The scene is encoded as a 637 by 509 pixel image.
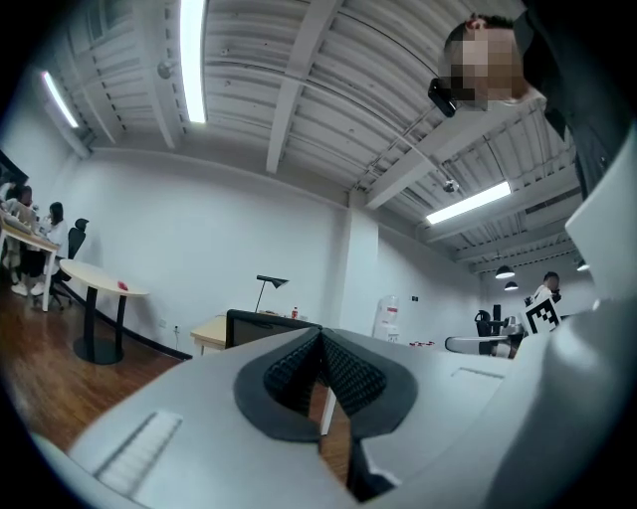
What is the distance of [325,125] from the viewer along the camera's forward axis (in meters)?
1.54

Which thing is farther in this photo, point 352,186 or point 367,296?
point 352,186

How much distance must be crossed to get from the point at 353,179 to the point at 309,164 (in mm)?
785

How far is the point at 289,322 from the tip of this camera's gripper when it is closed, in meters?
0.65

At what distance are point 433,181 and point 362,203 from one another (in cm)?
124.3

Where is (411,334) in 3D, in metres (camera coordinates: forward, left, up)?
(2.522, -1.906, -1.675)

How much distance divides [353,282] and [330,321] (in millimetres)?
626

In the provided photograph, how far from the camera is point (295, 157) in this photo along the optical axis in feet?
6.88

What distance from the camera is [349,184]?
2480 mm

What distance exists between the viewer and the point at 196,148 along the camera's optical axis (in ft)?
5.55

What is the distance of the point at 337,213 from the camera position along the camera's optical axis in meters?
2.46

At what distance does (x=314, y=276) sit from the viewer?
81.65 inches

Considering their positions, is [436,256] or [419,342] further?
[436,256]

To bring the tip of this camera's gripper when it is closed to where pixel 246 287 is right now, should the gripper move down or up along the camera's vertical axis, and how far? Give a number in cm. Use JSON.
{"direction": "down", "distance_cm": 38.7}

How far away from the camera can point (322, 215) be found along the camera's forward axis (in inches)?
92.36

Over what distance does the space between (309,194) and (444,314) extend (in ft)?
14.38

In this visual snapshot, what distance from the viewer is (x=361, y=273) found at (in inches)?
81.48

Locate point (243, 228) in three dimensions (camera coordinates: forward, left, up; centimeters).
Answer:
(185.5, 99.1, 32.5)

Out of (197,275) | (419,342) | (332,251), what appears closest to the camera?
(197,275)

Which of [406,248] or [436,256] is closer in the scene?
[406,248]

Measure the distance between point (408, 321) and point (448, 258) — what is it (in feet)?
8.44

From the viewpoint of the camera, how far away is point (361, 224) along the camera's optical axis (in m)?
2.30

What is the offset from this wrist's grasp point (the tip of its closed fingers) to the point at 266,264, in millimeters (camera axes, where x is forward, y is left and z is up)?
(1766, 678, -109)

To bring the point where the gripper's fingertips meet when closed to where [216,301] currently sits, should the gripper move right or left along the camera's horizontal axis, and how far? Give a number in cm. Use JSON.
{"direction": "left", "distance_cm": 123.0}

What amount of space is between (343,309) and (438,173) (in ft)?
8.04

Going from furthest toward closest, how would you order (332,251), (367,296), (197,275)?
(332,251) → (367,296) → (197,275)

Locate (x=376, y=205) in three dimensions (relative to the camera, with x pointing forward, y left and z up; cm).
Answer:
(231.8, -97.5, 78.5)
